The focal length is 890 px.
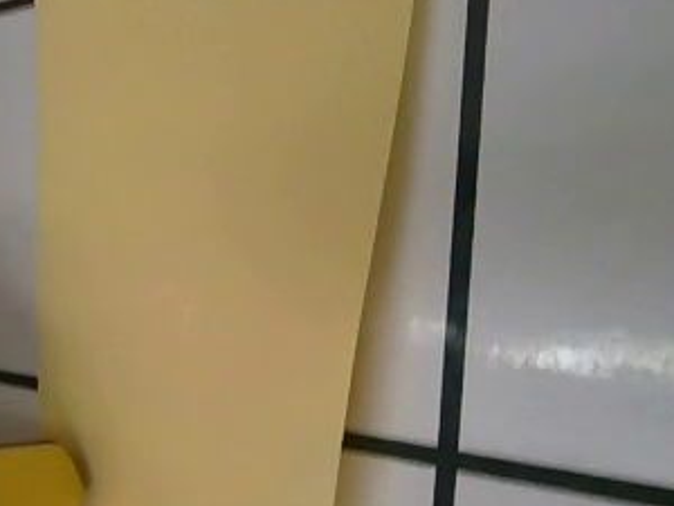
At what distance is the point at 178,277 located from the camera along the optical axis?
0.20m

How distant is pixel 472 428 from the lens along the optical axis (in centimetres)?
15.7

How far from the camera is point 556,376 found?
15.0 centimetres

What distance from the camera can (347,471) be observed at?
170 millimetres

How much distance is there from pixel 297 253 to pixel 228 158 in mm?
28

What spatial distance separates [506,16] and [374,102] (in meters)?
0.03

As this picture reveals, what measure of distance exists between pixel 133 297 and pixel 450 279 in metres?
0.08

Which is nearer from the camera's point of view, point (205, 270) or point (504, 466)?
point (504, 466)

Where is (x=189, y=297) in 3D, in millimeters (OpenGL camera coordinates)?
(-32, -10, -194)

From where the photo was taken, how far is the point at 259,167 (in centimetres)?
18.5

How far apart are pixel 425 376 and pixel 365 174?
0.04 metres

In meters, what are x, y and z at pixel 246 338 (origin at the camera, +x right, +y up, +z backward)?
(-0.019, -0.018, -0.185)

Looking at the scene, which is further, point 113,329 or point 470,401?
point 113,329

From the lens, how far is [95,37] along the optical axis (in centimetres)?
21.5

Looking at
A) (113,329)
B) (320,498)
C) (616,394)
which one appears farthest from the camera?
(113,329)

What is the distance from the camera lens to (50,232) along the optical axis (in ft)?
0.72

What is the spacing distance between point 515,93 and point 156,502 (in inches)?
4.53

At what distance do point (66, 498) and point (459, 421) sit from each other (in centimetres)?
9.6

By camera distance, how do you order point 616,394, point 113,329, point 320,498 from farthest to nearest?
point 113,329
point 320,498
point 616,394

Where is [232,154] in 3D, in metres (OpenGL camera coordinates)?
(-0.022, 0.021, -0.189)

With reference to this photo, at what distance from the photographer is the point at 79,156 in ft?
0.71

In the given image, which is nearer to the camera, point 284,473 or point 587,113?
point 587,113

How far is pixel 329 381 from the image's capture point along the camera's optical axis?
17.3 cm
